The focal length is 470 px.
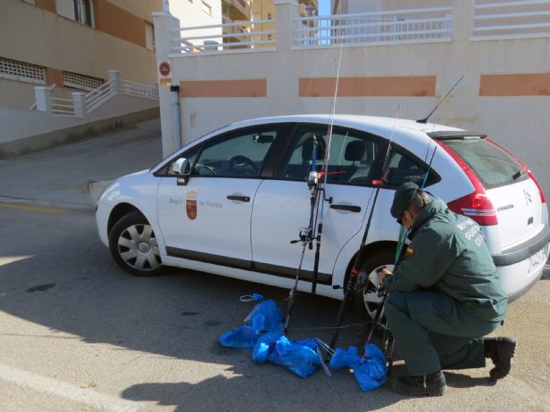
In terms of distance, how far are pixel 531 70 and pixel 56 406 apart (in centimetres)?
868

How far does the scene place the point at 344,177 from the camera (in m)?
3.67

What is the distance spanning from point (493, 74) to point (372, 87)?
2.13 meters

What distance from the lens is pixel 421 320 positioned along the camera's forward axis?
2788 millimetres

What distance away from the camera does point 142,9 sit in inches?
950

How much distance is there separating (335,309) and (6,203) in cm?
766

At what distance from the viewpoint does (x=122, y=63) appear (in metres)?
22.7

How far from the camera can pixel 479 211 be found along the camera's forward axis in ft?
10.2

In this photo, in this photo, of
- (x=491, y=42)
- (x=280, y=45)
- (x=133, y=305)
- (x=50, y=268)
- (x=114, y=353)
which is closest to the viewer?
(x=114, y=353)

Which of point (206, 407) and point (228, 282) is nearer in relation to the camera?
point (206, 407)

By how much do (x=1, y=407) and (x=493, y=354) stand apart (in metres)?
2.99

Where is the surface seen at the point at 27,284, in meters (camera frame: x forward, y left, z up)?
(4.70, 2.46, -0.79)

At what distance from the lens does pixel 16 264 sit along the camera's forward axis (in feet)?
17.5

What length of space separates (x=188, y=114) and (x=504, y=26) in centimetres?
665

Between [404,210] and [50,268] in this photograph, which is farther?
[50,268]

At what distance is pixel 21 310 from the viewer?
13.4 ft

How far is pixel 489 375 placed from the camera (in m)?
3.05

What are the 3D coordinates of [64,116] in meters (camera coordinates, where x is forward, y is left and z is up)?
(17.19, 7.64, 3.26)

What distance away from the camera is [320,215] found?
11.8 ft

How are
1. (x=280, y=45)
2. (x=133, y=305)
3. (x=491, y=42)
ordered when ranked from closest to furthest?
(x=133, y=305), (x=491, y=42), (x=280, y=45)

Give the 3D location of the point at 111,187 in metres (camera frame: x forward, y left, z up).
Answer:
(4.97, 1.72, 0.19)

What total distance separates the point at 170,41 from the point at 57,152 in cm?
669
